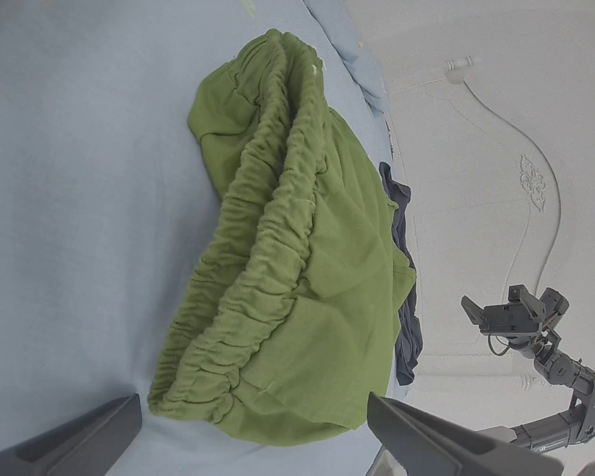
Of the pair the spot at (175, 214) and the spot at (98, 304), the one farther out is the spot at (175, 214).
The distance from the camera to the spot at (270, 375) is 83 mm.
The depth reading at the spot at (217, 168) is 114 mm.
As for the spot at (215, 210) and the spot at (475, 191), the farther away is the spot at (475, 191).
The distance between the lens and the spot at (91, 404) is 49 mm.
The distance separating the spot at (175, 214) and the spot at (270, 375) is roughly 76 mm.
